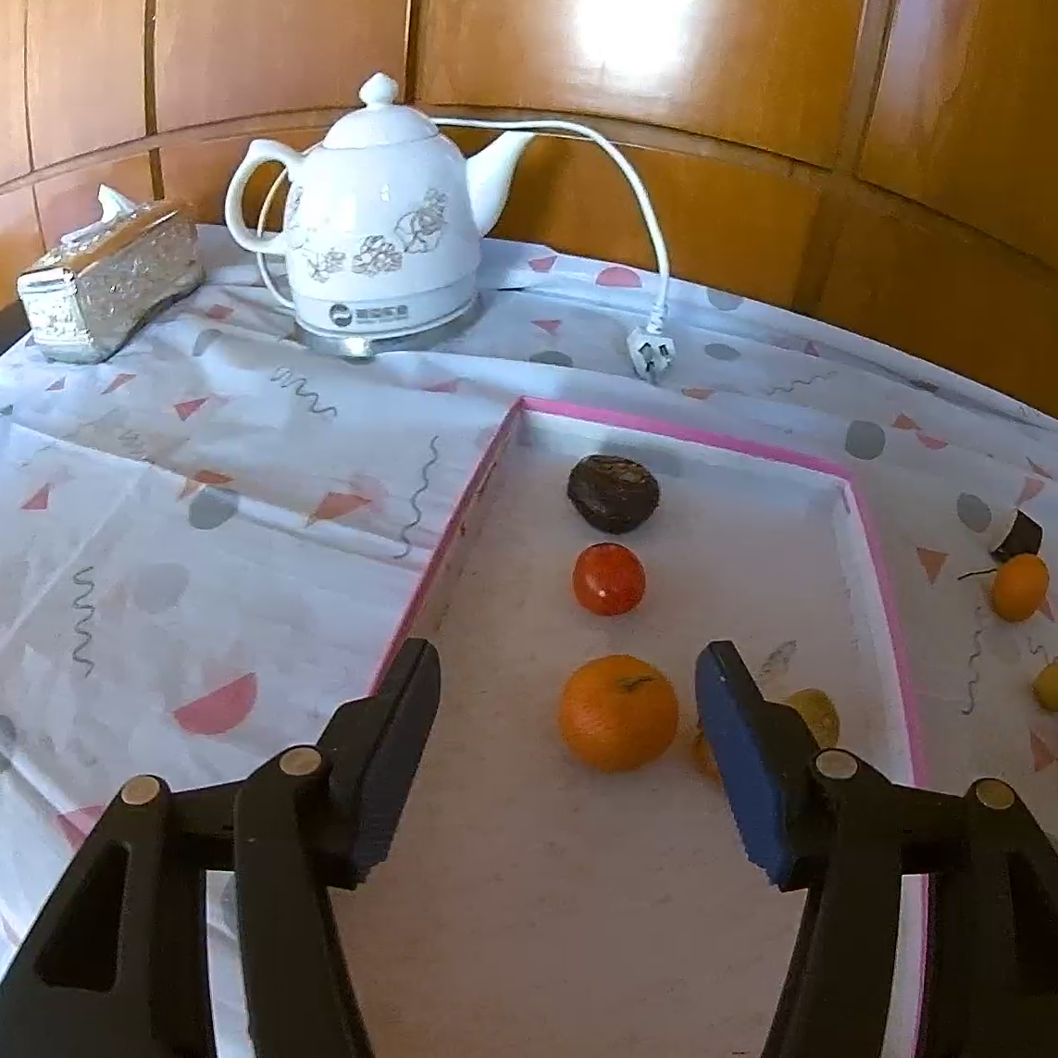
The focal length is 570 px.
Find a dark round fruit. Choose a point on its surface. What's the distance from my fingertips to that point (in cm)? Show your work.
Where the fingertips would meet: at (563, 648), depth ≈ 13.1 cm
Dark round fruit: at (614, 491), depth ≈ 25.5 cm
Forward = object depth − fingertip depth = 25.5 − 13.1 = 12.4 cm
Right of the fingertips ≈ 2.2 cm
Down from the fingertips ≈ -3.8 cm
Distance = √(forward² + right² + down²) = √(12.4² + 2.2² + (-3.8)²) = 13.2 cm
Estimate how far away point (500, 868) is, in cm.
15.0
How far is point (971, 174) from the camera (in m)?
0.332
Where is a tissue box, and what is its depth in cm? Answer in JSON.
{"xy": [115, 270], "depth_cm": 34.6}
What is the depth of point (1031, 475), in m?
0.331
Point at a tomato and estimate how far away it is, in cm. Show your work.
Pixel: (608, 579)
Opposite edges: (609, 542), (609, 616)
Apparent size = 616 − 542 = 74 px
Actual size ≈ 2.9 cm
Depth = focal length × actual size ÷ apparent size = 570 × 2.9 ÷ 74 = 22.3 cm
